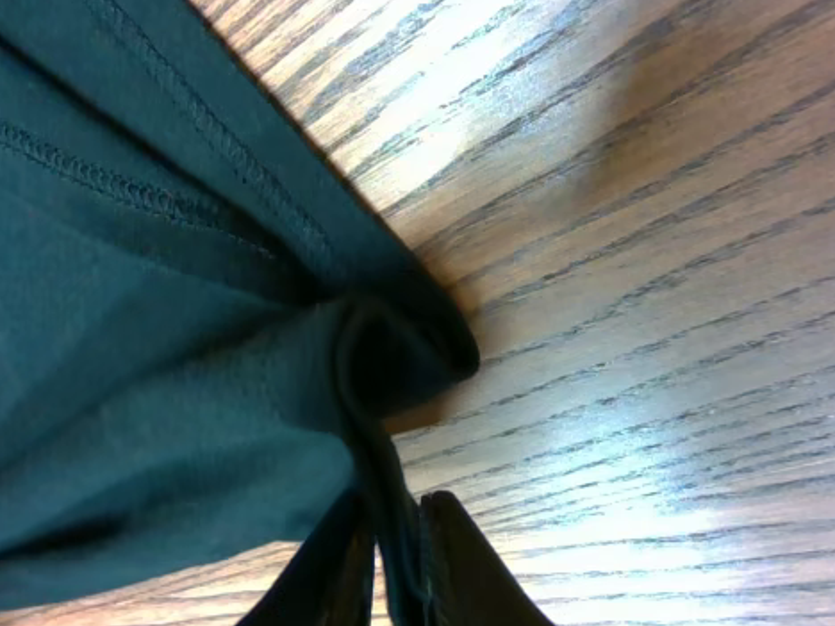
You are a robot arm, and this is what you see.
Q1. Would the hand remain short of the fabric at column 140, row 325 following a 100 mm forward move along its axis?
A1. No

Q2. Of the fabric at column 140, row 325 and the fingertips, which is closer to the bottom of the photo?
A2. The fingertips

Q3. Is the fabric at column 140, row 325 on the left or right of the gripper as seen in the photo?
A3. left

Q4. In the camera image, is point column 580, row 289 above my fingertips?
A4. Yes

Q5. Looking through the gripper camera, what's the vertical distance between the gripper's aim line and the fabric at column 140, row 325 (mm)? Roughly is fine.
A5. up: 4

